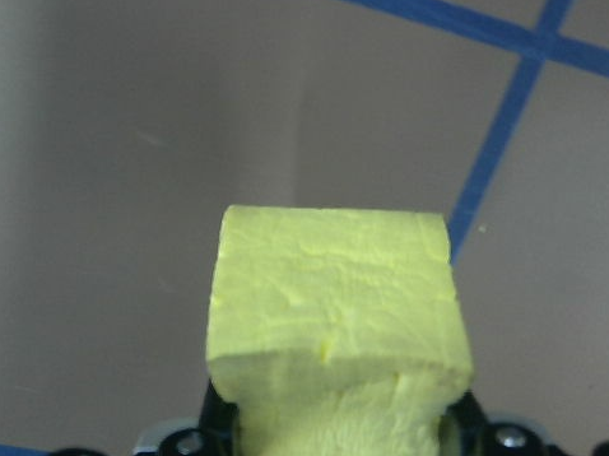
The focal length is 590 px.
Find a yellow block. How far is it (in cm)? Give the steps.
Pixel: (338, 349)
Edges: (208, 342), (466, 342)
Size in pixels = 466 - 208 = 258 px
Real size ≈ 5.8 cm
Distance from the camera = focal length * real size / size in pixels = 590 * 5.8 / 258 = 13.3 cm
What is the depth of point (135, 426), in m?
0.27
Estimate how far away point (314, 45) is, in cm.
21.6
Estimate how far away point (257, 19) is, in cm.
21.1
